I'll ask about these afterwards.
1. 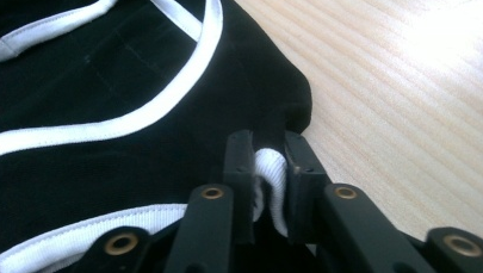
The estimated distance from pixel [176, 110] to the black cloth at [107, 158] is 0.034 metres.
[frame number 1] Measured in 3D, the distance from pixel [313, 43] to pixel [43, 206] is 0.147 metres.
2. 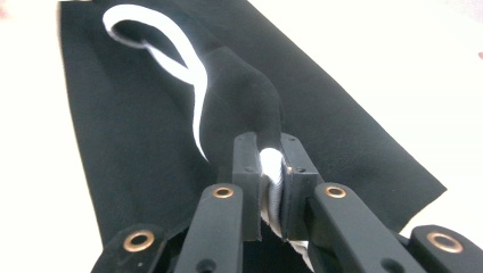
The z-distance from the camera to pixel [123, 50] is 0.231 metres.
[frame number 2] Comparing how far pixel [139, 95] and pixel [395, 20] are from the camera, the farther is pixel [395, 20].
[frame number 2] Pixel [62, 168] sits 0.161 metres from the camera.
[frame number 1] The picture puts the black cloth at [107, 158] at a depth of 0.104 metres.
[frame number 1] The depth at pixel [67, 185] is 0.097 metres.
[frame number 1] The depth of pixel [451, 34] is 0.142 metres.
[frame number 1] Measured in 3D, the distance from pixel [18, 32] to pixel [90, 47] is 0.046 metres.
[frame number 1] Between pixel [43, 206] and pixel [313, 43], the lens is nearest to pixel [43, 206].
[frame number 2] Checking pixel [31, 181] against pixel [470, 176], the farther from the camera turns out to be pixel [470, 176].
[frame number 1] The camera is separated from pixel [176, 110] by 0.116 metres.
